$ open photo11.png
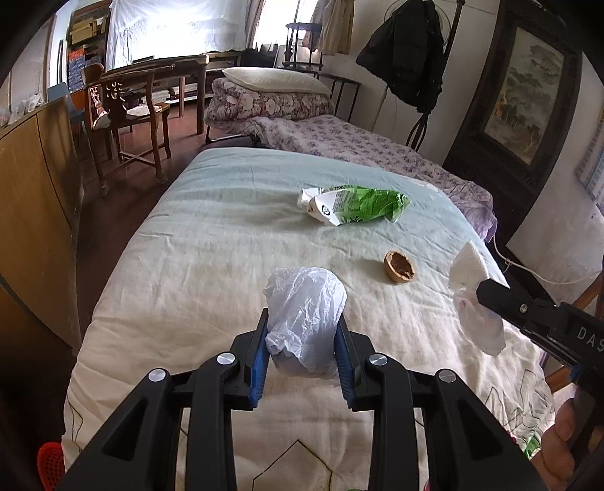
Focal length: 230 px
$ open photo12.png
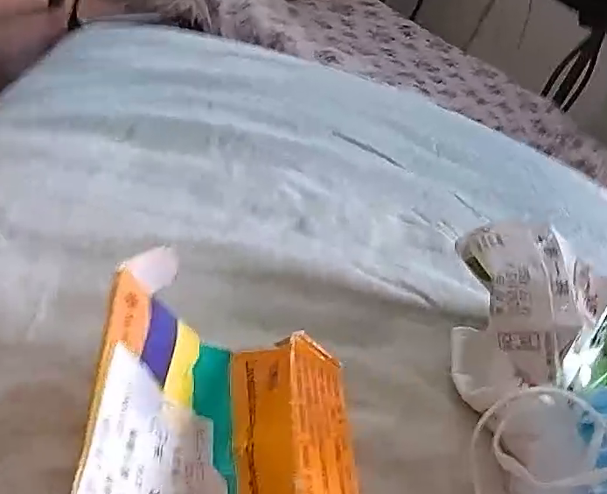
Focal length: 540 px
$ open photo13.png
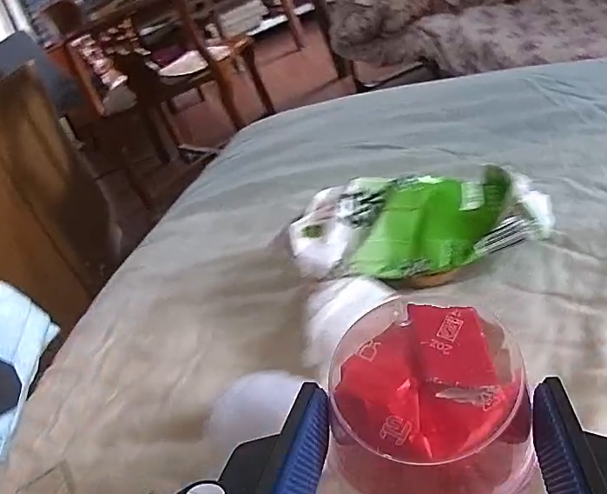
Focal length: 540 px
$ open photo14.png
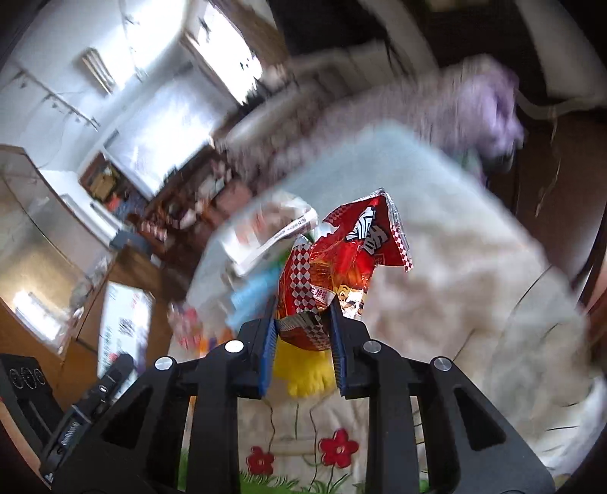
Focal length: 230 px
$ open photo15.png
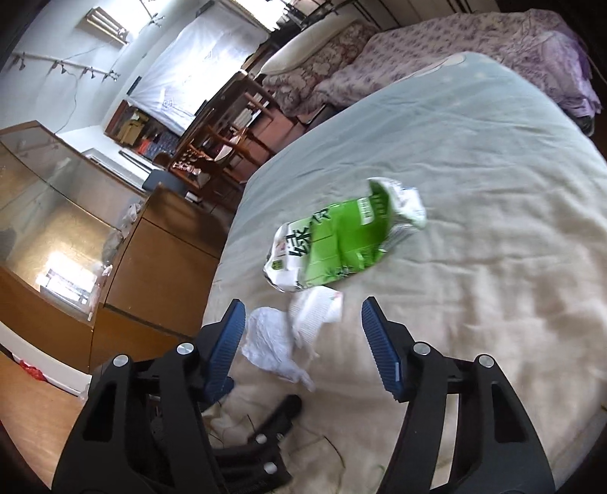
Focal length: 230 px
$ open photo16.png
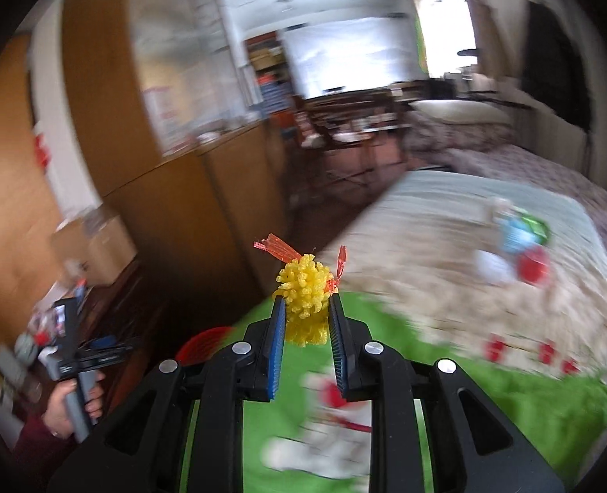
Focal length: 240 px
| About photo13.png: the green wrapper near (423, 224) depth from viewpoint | 23.2 cm |
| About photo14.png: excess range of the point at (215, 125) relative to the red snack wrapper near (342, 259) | 294.8 cm |
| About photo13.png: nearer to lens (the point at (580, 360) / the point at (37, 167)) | The point at (580, 360) |
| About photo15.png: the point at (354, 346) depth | 14.0 cm |
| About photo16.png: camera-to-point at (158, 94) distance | 56.4 cm |
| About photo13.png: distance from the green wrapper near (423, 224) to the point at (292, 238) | 6.0 cm |
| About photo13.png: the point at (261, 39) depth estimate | 330.4 cm |
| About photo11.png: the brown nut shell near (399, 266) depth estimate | 21.4 cm |
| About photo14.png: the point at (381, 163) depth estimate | 28.6 cm |
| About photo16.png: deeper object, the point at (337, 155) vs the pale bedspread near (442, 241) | The point at (337, 155) |
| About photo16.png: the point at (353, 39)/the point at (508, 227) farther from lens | The point at (353, 39) |
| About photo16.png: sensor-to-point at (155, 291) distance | 80.9 cm |
